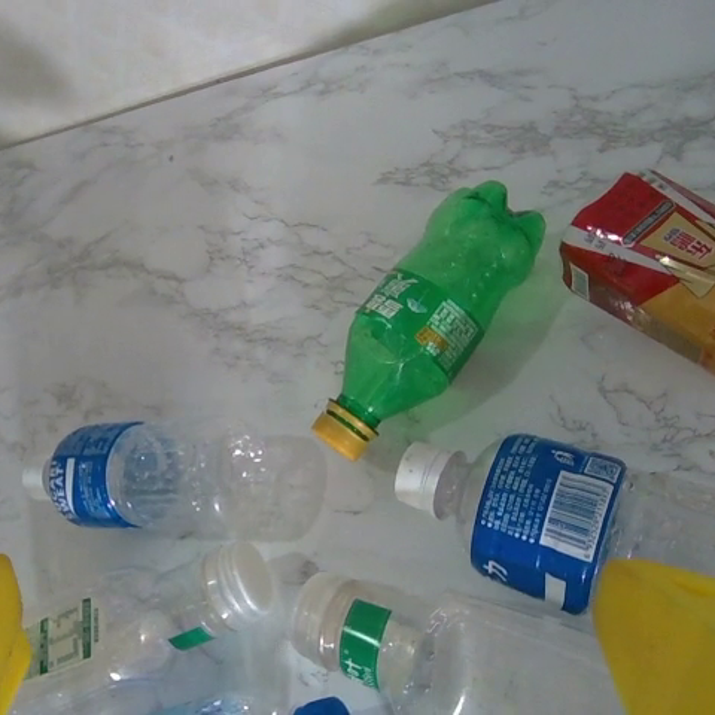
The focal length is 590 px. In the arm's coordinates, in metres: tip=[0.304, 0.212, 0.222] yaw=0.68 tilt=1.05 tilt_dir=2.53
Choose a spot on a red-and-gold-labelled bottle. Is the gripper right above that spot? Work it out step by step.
Red-and-gold-labelled bottle: pixel (677, 268)
Going straight down, the gripper lands at: (502, 671)
Offset right in the picture ≈ 0.100 m
Offset up in the picture ≈ 0.146 m
Picture right, in the arm's axes = (cos(yaw), sin(yaw)) = (cos(0.68), sin(0.68)) = (0.778, 0.629)
Picture up, in the arm's axes = (-sin(yaw), cos(yaw)) = (-0.629, 0.778)
Move = offset right * picture right + offset up * picture up = 0.100 * (0.778, 0.629) + 0.146 * (-0.629, 0.778) = (-0.014, 0.176) m
New position = tip + move = (0.304, 0.212) + (-0.014, 0.176) = (0.290, 0.388) m
Distance to move = sqrt((-0.014)^2 + 0.176^2) = 0.177 m
Lined up (within 0.02 m)? 0.177 >= 0.02, so no
